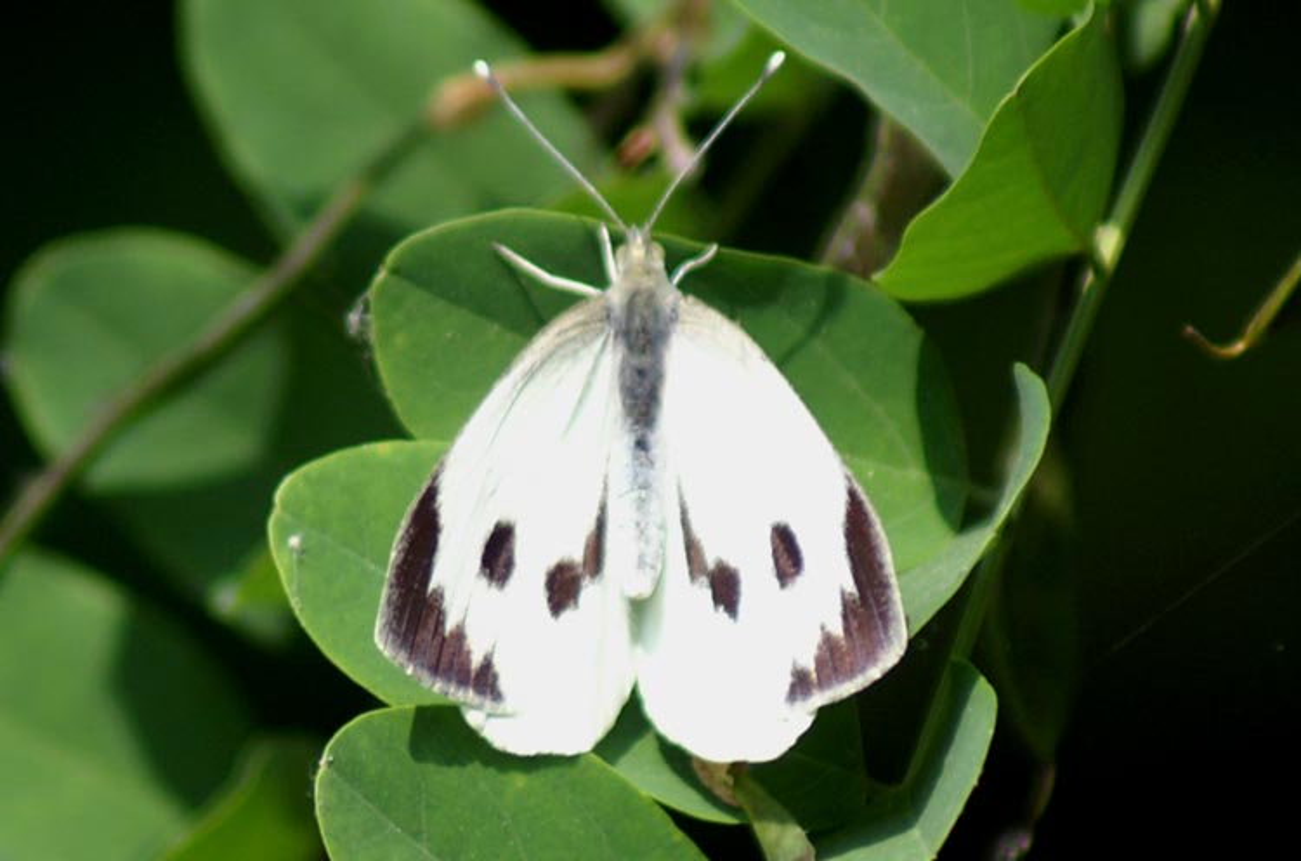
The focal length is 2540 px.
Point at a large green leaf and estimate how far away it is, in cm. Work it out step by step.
Location: (767, 295)
Edge pixels: (377, 280), (954, 415)
Apparent size = sqrt((954 - 377)^2 + (415 - 280)^2) = 593 px
Real size: about 3.7 cm
Depth = focal length * real size / apparent size = 2540 * 3.7 / 593 = 15.8 cm
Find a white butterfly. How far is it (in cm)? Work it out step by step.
Location: (640, 533)
Edge pixels: (479, 65), (708, 757)
Apparent size = sqrt((708 - 479)^2 + (757 - 65)^2) = 729 px
Real size: about 4.5 cm
Depth = focal length * real size / apparent size = 2540 * 4.5 / 729 = 15.7 cm
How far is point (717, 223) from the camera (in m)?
0.21
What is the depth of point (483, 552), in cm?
15.9
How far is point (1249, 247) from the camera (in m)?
0.21
